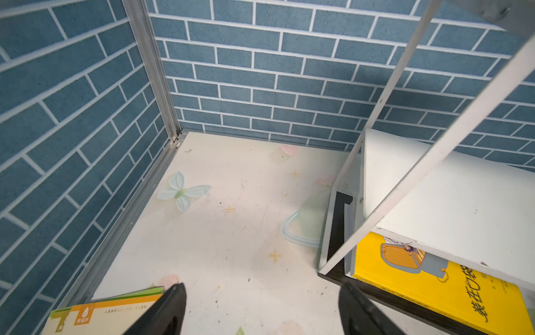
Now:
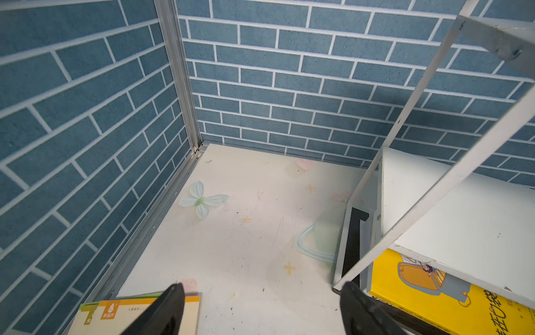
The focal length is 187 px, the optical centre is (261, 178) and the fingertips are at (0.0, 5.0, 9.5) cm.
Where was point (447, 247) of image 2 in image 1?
[429, 227]
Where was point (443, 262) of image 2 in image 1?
[423, 242]
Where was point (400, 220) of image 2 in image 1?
[382, 203]
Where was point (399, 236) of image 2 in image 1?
[381, 219]
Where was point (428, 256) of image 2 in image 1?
[410, 237]
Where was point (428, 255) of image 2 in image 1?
[409, 236]
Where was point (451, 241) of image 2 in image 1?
[431, 220]
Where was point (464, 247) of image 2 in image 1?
[444, 226]
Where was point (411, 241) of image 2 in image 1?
[393, 223]
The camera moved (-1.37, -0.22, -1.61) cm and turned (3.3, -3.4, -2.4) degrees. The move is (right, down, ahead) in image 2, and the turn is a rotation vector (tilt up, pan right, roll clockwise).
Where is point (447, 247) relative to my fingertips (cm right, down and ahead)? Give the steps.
Same point in image 1: (429, 227)
Lens distortion: small
Corrected for the turn = (429, 227) rotated by (-3.3, 3.4, 2.4) degrees = (451, 250)
Parallax in x = 451 - 447 = 4 px, too small to triangulate
Estimated depth ≈ 21.6 cm
Right of the camera ≈ 21.6 cm
Down from the camera ≈ 7.3 cm
Offset = (right, down, depth) - fingertips = (21.6, 7.3, 21.6) - (0.0, 5.0, 9.5) = (21.6, 2.3, 12.1) cm
Between the fingers? no
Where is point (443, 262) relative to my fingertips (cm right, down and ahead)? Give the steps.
Same point in image 1: (423, 242)
Lens distortion: small
Corrected for the turn = (423, 242) rotated by (-3.3, 3.4, 2.4) degrees = (444, 266)
Parallax in y = 266 - 262 = 4 px, too small to triangulate
Estimated depth ≈ 20.3 cm
Right of the camera ≈ 19.8 cm
Down from the camera ≈ 8.4 cm
Offset = (right, down, depth) - fingertips = (19.8, 8.4, 20.3) - (0.0, 5.0, 9.5) = (19.8, 3.4, 10.8) cm
Between the fingers? no
